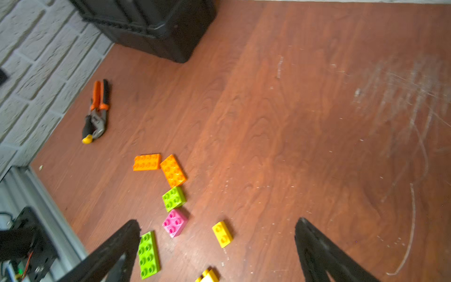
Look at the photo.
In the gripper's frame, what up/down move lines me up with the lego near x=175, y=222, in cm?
Down 16.8 centimetres.

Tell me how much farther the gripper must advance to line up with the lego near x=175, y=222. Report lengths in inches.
About 5.1 inches.

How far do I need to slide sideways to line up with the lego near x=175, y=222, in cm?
Left 7.9 centimetres.

